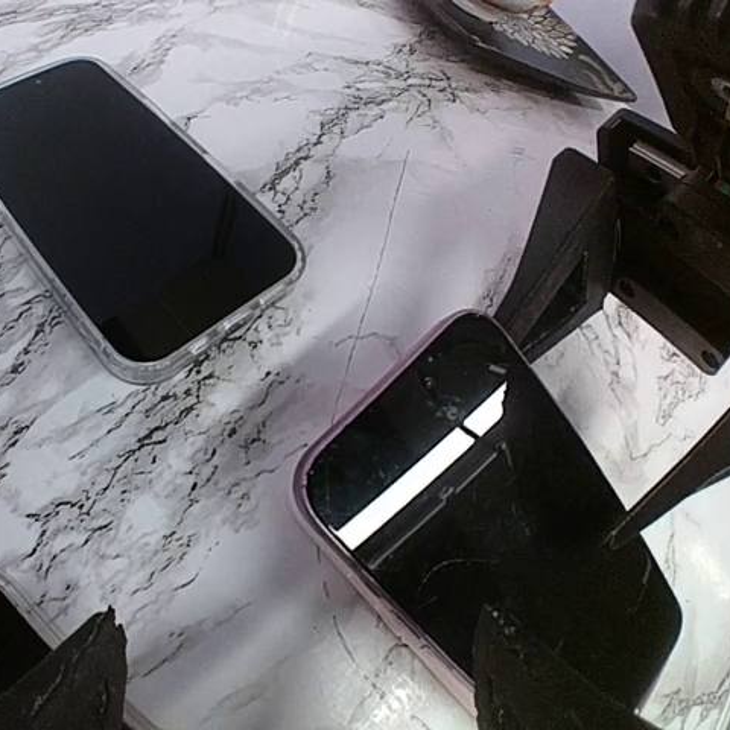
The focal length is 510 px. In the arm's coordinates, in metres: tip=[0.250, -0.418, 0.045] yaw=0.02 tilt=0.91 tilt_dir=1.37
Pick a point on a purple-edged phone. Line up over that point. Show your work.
Purple-edged phone: pixel (455, 495)
Spot straight below the gripper: (262, 634)
Offset right in the image: about 0.041 m
Offset up in the image: about 0.032 m
Image right, in the arm's axes = (cos(yaw), sin(yaw)) = (cos(0.02), sin(0.02)) = (1.000, 0.020)
Image up, in the arm's axes = (-sin(yaw), cos(yaw)) = (-0.020, 1.000)
Move = offset right * image right + offset up * image up = 0.041 * (1.000, 0.020) + 0.032 * (-0.020, 1.000) = (0.040, 0.033) m
Target = tip + move = (0.250, -0.418) + (0.040, 0.033) = (0.290, -0.385) m
Length of the move = sqrt(0.040^2 + 0.033^2) = 0.052 m
Already lined up (within 0.02 m)? 0.052 >= 0.02, so no
